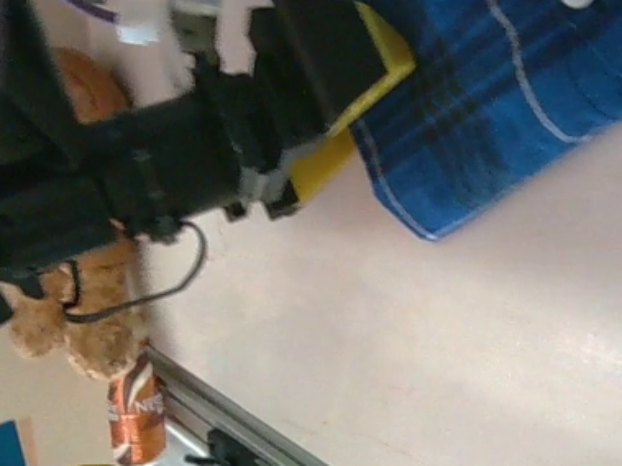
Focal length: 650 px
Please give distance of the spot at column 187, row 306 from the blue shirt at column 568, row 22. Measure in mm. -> about 470mm
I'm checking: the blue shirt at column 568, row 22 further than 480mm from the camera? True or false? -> false
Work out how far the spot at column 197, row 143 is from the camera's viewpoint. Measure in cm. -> about 28.7cm
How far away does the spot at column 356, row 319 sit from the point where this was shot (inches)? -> about 17.2in
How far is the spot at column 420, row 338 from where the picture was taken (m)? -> about 0.394m
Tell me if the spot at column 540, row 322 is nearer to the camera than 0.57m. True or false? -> true
